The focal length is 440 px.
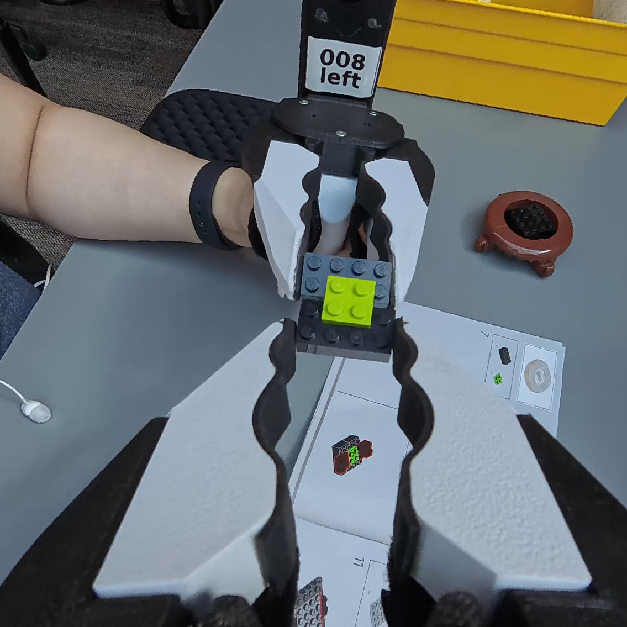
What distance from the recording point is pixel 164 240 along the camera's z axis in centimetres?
40.0

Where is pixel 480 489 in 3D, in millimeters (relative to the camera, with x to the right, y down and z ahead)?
(29, 31, 72)

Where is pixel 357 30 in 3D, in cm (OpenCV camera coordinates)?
(2.5, -14.1, 24.2)

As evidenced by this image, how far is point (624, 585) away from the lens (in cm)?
5.5

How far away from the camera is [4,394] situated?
345mm

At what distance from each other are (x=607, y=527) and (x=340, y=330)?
0.313ft

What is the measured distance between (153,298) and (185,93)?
24.4 centimetres

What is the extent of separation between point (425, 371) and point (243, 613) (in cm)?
6.6

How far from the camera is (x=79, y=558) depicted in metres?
0.066

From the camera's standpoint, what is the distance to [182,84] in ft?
1.780

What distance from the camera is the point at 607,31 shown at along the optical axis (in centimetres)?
41.7

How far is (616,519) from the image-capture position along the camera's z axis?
2.54 inches

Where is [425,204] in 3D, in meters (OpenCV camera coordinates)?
(0.053, -0.048, 0.206)

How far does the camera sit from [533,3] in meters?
0.585

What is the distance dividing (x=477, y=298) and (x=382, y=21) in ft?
0.724

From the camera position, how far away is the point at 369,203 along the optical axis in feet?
0.724
